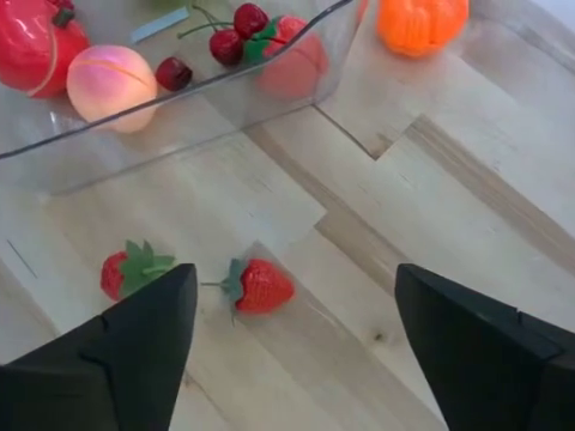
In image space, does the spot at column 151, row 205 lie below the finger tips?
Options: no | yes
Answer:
no
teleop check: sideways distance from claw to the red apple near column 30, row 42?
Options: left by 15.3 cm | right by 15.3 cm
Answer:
left by 15.3 cm
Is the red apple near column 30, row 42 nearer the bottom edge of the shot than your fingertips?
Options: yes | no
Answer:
no
